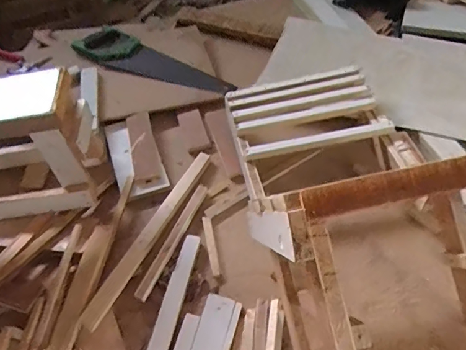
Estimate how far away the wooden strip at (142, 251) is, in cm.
76.4
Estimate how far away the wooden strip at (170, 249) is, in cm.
75.1
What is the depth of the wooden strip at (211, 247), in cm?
74.7
